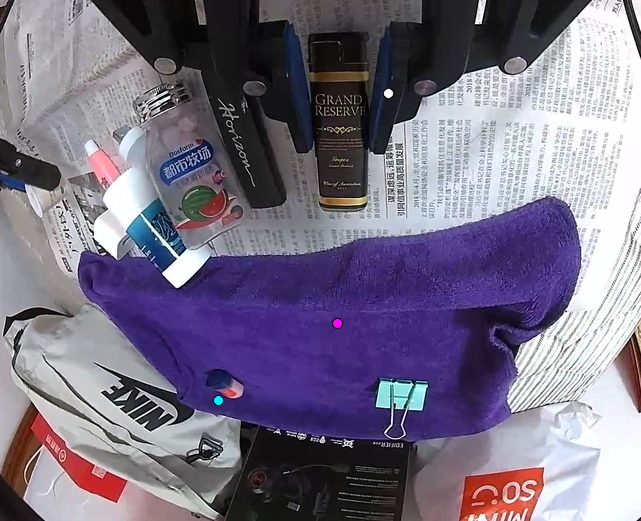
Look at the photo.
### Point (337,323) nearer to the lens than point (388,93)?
No.

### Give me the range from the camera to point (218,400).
32.0 cm.

